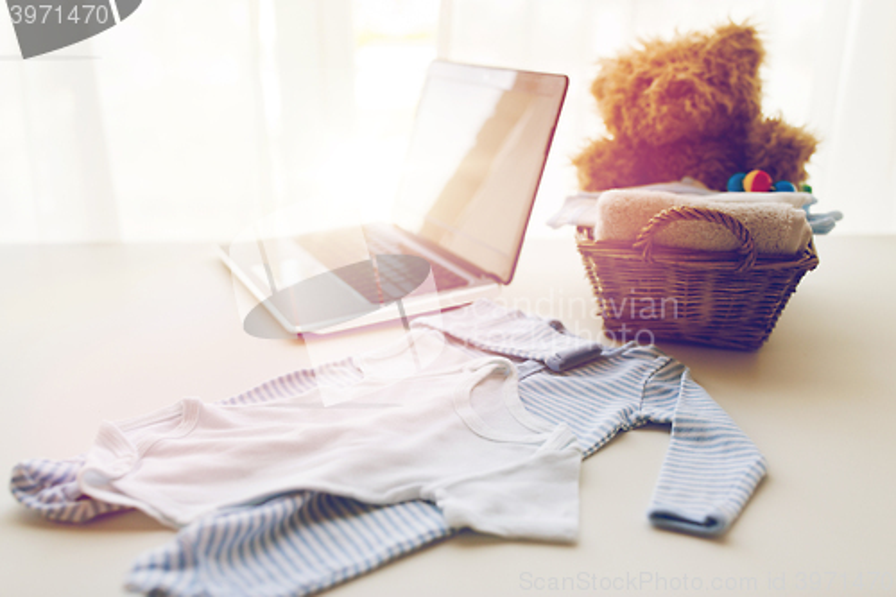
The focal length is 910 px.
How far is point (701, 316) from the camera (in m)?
0.78
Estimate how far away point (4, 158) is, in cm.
131.7
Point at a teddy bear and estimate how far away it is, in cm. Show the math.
Location: (689, 115)
Edge pixels: (603, 119), (810, 133)
Apparent span = √((810 - 603)² + (133 - 119)²) = 207 px
True span ≈ 22.9 cm
Distance from the camera = focal length · true span / apparent span = 910 · 22.9 / 207 = 100.7 cm
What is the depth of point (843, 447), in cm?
65.6
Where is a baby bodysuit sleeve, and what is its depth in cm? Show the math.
Location: (697, 458)
Edge pixels: (671, 359), (717, 533)
Apparent span = √((717 - 671)² + (533 - 359)²) = 180 px
True span ≈ 12.2 cm
Distance from the camera = focal length · true span / apparent span = 910 · 12.2 / 180 = 61.7 cm
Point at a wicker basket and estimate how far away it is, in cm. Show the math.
Location: (690, 285)
Edge pixels: (588, 276), (792, 291)
Apparent span = √((792 - 588)² + (291 - 276)²) = 205 px
True span ≈ 17.4 cm
Distance from the camera = focal length · true span / apparent span = 910 · 17.4 / 205 = 77.2 cm
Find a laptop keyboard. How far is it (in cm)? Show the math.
Location: (389, 269)
Edge pixels: (296, 239), (466, 284)
Apparent span = √((466 - 296)² + (284 - 239)²) = 176 px
True span ≈ 18.7 cm
Distance from the camera = focal length · true span / apparent span = 910 · 18.7 / 176 = 96.7 cm
